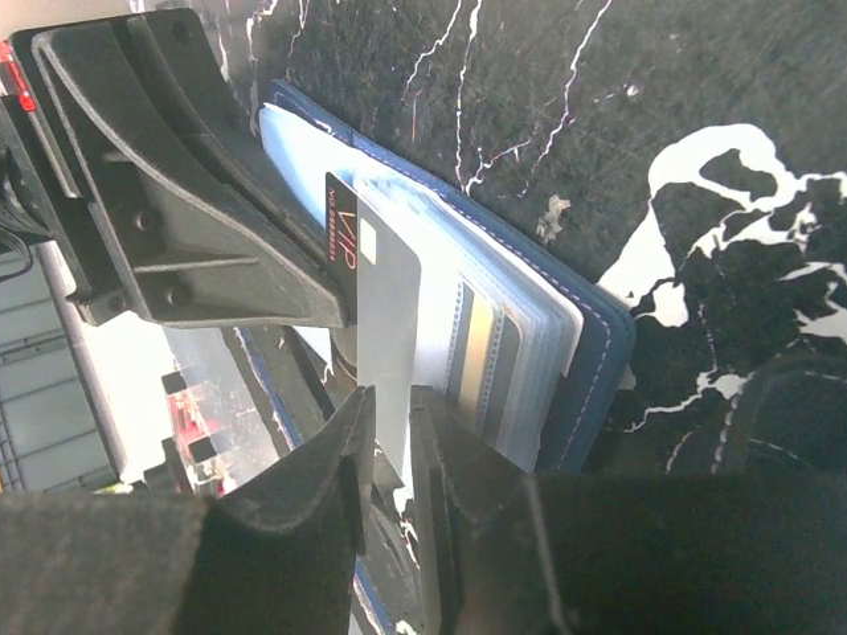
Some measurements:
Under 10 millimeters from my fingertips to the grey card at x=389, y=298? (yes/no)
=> No.
